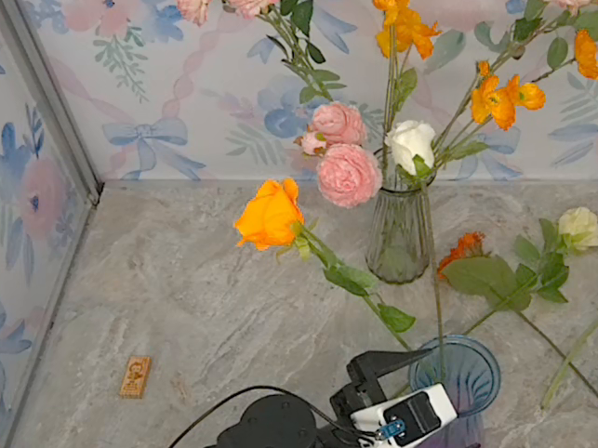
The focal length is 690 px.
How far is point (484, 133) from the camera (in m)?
1.197
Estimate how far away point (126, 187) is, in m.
1.248
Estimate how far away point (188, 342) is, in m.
1.031
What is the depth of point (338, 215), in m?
1.196
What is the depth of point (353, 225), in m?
1.168
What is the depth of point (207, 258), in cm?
113.7
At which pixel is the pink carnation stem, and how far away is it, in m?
(347, 176), 0.776 m
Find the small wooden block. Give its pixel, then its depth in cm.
(138, 377), 97.9 cm
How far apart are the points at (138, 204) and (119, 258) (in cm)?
12.5
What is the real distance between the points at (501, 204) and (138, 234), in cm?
62.2
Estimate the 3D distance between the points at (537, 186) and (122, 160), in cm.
74.2
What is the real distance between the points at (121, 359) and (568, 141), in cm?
81.0
